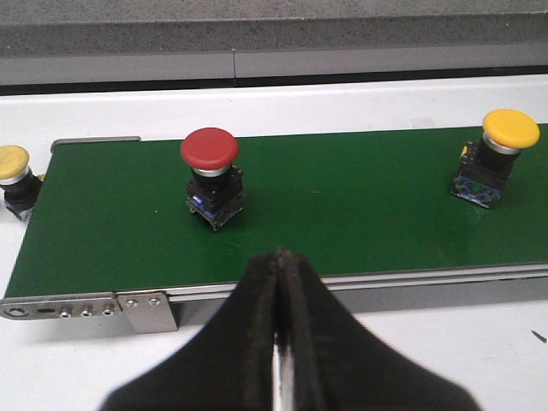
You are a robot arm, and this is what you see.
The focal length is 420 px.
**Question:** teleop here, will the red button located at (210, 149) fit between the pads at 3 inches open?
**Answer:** yes

